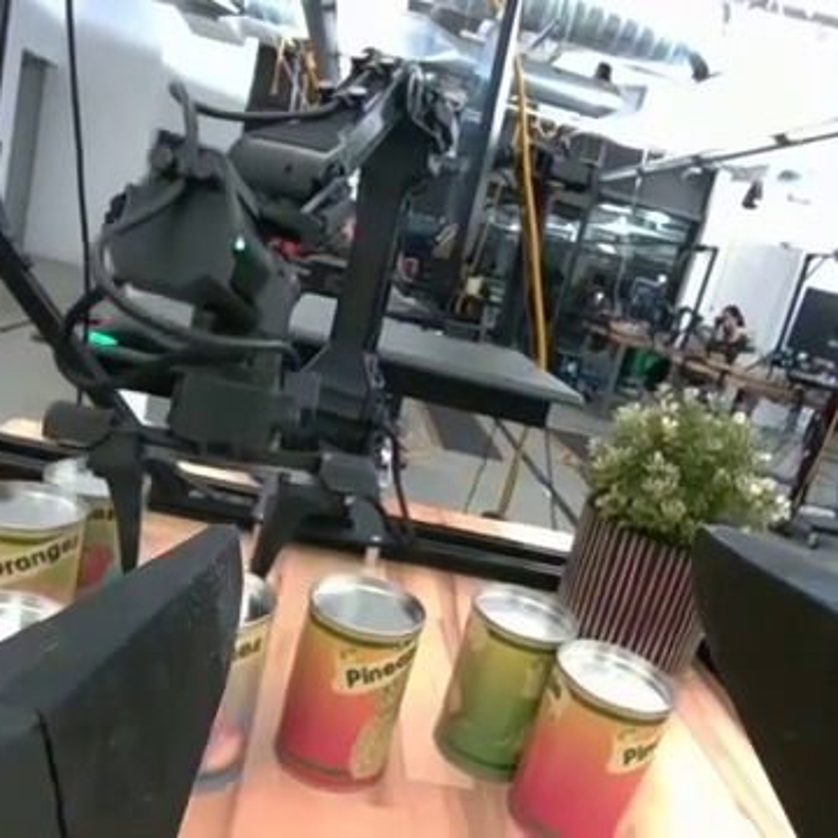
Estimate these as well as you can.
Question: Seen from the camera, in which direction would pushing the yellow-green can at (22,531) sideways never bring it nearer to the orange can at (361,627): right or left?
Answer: left

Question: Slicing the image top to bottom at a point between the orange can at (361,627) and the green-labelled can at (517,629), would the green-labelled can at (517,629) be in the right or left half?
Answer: right

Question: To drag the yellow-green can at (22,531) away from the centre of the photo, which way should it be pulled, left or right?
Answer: left

